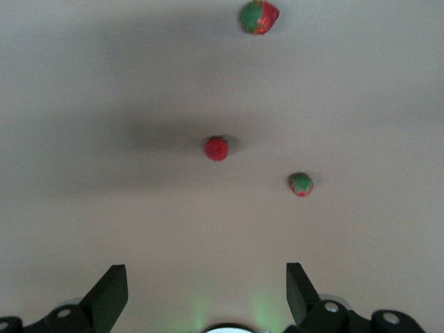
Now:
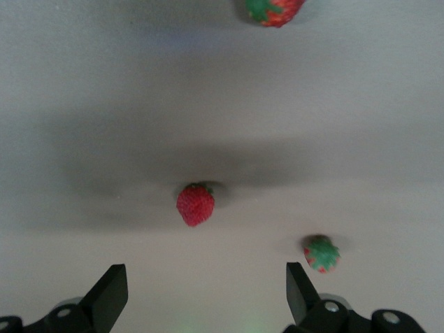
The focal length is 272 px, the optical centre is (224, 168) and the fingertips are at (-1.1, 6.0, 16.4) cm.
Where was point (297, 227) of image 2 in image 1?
[284, 167]
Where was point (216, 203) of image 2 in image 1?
[229, 149]
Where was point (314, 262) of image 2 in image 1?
[296, 188]
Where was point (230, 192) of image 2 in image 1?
[238, 142]
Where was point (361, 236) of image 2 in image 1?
[328, 171]
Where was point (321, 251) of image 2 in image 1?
[301, 180]
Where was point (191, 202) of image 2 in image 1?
[214, 145]
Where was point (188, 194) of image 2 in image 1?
[211, 142]
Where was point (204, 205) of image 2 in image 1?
[222, 147]
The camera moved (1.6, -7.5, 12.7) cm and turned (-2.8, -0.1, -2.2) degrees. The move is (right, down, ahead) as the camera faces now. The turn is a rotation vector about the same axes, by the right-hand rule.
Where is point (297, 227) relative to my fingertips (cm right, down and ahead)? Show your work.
In image 1: (284, 167)
Lens distortion: small
Corrected for the turn = (284, 167) rotated by (2.8, 0.1, 2.2) degrees = (285, 156)
Shift in y = 156 - 227 = -71 px
Pixels from centre = 156 - 168 = -12 px
Depth = (focal length * move down - pixels from centre * move ahead) / shift = (272 * (-7.5) - (-12) * 12.7) / (-71) = (-2040 - (-152.4)) / (-71) = -1887.6 / (-71) = 26.6 cm
Right of the camera = (x - centre x) * depth / focal length = (297 - 224) * 26.6 / 272 = 7.1 cm
Down from the camera = (y - centre y) * depth / focal length = (227 - 168) * 26.6 / 272 = 5.8 cm
From the fingertips = (right, down, depth) - fingertips = (7.1, 5.8, 26.6) - (-1.1, 6.0, 16.4) = (8.2, -0.2, 10.2) cm
Between the fingers? no
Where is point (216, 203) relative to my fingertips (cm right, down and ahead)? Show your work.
In image 1: (229, 149)
Lens distortion: small
Corrected for the turn = (229, 149) rotated by (2.8, 0.1, 2.2) degrees = (230, 136)
Shift in y = 136 - 203 = -67 px
Pixels from centre = 136 - 168 = -32 px
Depth = (focal length * move down - pixels from centre * move ahead) / shift = (272 * (-7.5) - (-32) * 12.7) / (-67) = (-2040 - (-406.4)) / (-67) = -1633.6 / (-67) = 24.4 cm
Right of the camera = (x - centre x) * depth / focal length = (216 - 224) * 24.4 / 272 = -0.7 cm
Down from the camera = (y - centre y) * depth / focal length = (203 - 168) * 24.4 / 272 = 3.1 cm
From the fingertips = (right, down, depth) - fingertips = (-0.7, 3.1, 24.4) - (-1.1, 6.0, 16.4) = (0.4, -2.9, 8.0) cm
Between the fingers? no
